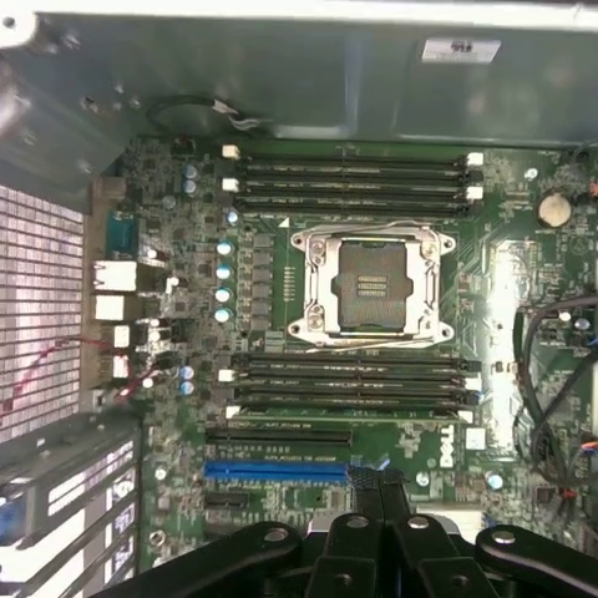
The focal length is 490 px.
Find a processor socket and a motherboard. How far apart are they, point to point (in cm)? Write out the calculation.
Processor socket: at (371, 277), depth ≈ 31.3 cm
Motherboard: at (333, 324), depth ≈ 30.9 cm
Offset across the image ≈ 3.9 cm
Depth offset = 31.3 − 30.9 = 0.4 cm
Distance = √(offset across the image² + depth offset²) = √(3.9² + 0.4²) = 3.9 cm
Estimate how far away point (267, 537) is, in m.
0.10
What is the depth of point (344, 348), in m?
0.31
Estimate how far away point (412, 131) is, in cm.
30.1
